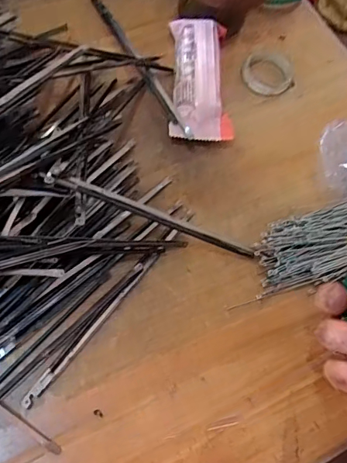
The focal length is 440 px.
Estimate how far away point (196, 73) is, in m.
0.374
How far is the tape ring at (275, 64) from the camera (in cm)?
41.8
